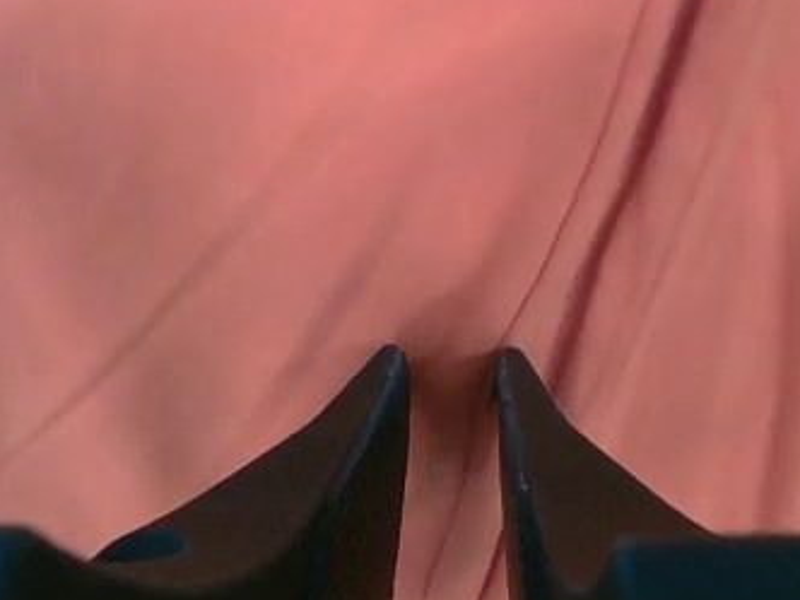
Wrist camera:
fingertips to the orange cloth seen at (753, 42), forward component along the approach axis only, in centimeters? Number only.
3.5
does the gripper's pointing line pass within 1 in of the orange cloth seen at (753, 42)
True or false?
false
